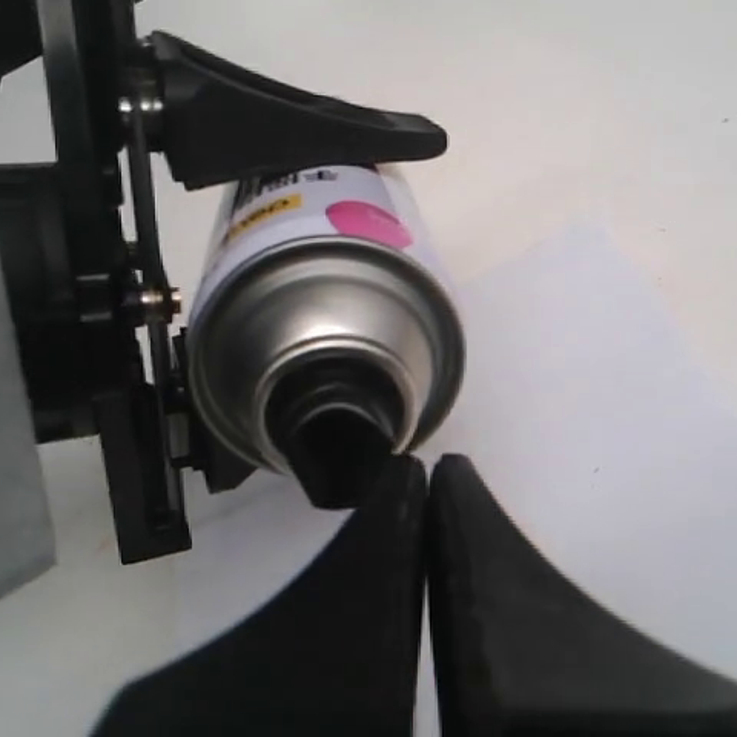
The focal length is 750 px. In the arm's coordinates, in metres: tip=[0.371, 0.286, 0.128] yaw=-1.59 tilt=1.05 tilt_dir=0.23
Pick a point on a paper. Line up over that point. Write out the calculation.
Paper: at (604, 441)
Spot straight below the gripper: (593, 719)
Offset right in the image ≈ 0.016 m
Offset up in the image ≈ 0.089 m
Image right, in the arm's axes = (cos(yaw), sin(yaw)) = (cos(-1.59), sin(-1.59)) = (-0.019, -1.000)
Image up, in the arm's axes = (-sin(yaw), cos(yaw)) = (1.000, -0.019)
Move = offset right × image right + offset up × image up = 0.016 × (-0.019, -1.000) + 0.089 × (1.000, -0.019) = (0.089, -0.018) m
Target = tip + move = (0.371, 0.286) + (0.089, -0.018) = (0.460, 0.268) m
Distance to move = √(0.089² + (-0.018)²) = 0.091 m
Lined up before the move (within 0.02 m)? 0.091 ≥ 0.02, so no
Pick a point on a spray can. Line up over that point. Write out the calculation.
Spray can: at (327, 346)
Spot straight below the gripper: (593, 719)
Offset right in the image ≈ -0.018 m
Offset up in the image ≈ 0.041 m
Image right, in the arm's axes = (cos(yaw), sin(yaw)) = (cos(-1.59), sin(-1.59)) = (-0.019, -1.000)
Image up, in the arm's axes = (-sin(yaw), cos(yaw)) = (1.000, -0.019)
Move = offset right × image right + offset up × image up = -0.018 × (-0.019, -1.000) + 0.041 × (1.000, -0.019) = (0.041, 0.017) m
Target = tip + move = (0.371, 0.286) + (0.041, 0.017) = (0.412, 0.303) m
Distance to move = √(0.041² + 0.017²) = 0.044 m
Lined up before the move (within 0.02 m)? 0.044 ≥ 0.02, so no
